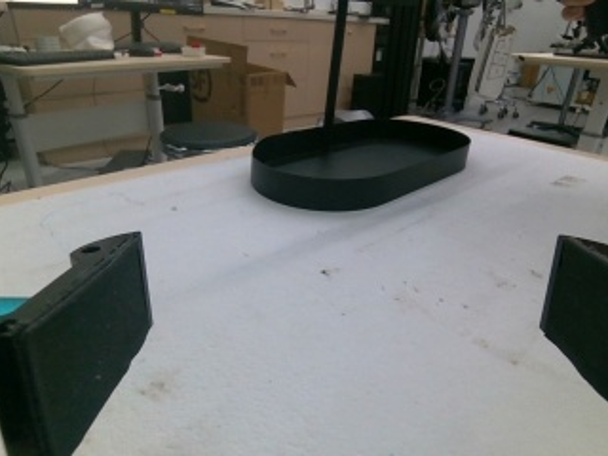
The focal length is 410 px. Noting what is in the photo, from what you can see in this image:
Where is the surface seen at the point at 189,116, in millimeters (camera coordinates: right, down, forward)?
(-685, -663, 2456)

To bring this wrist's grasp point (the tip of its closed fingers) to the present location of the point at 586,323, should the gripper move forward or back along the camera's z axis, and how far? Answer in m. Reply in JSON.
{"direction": "back", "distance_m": 0.032}

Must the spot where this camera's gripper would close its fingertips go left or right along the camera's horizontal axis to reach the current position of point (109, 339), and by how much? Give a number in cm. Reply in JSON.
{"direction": "left", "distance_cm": 4.4}

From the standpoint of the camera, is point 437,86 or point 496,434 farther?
point 437,86

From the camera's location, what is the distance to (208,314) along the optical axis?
0.23 metres

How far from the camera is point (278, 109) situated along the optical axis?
234.9cm

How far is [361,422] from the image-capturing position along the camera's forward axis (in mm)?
172

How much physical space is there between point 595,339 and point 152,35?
8.070 feet

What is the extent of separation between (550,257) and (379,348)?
177 millimetres

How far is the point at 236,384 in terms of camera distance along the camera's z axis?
18.7 centimetres

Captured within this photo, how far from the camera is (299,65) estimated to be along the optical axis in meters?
2.89

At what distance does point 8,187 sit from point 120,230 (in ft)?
6.31

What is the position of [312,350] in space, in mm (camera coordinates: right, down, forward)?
(4, 62, 209)

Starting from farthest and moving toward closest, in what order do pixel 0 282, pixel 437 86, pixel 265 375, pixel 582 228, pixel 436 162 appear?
pixel 437 86, pixel 436 162, pixel 582 228, pixel 0 282, pixel 265 375

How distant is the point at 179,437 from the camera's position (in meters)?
0.16

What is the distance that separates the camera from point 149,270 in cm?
26.8

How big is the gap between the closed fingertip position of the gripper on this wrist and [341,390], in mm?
99

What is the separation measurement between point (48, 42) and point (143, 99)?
0.47 metres

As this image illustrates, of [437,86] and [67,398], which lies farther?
[437,86]

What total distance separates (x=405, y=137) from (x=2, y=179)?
2023 millimetres

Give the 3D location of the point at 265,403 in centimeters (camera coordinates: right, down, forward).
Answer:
(-1.7, 7.6, 17.9)

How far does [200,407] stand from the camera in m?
0.18

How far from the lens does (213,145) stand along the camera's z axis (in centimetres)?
122.2

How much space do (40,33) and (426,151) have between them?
6.914 ft

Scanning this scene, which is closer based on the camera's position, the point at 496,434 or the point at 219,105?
the point at 496,434

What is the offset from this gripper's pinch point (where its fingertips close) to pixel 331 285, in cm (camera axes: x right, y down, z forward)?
(0.8, 2.9, 14.8)

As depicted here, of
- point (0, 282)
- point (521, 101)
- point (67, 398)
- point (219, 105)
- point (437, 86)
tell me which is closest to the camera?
point (67, 398)
